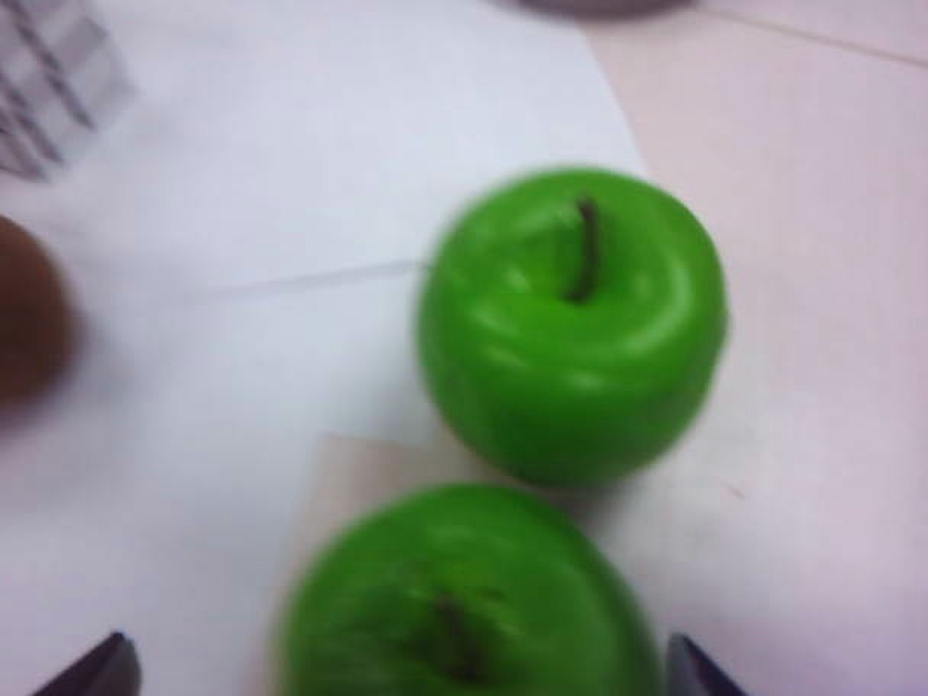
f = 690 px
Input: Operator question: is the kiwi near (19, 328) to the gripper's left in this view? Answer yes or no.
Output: yes
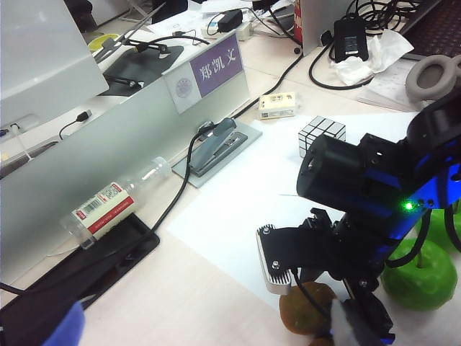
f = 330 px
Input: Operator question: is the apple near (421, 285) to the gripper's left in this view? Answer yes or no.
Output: no
